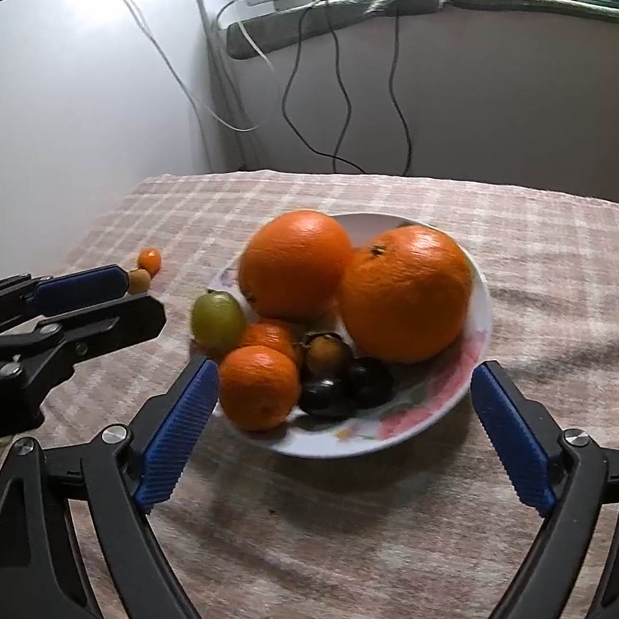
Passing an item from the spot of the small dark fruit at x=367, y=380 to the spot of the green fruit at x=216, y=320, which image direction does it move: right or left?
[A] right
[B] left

B

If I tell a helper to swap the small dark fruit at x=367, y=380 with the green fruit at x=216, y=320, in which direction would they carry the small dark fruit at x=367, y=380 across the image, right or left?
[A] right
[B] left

B

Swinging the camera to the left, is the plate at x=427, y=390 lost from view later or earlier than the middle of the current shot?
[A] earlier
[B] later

A

